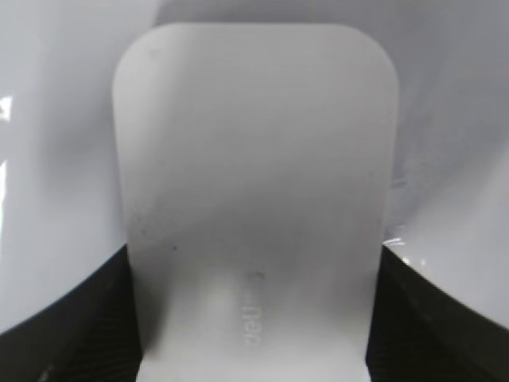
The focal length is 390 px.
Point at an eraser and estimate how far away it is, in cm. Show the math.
Pixel: (255, 183)
Endpoints: (124, 202), (385, 202)
Apparent span = 385 − 124 = 261 px
Real span ≈ 6.1 cm
Depth = focal length × real span / apparent span = 390 × 6.1 / 261 = 9.1 cm
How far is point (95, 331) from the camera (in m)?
0.08
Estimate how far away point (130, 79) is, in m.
0.08
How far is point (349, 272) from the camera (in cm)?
9.5
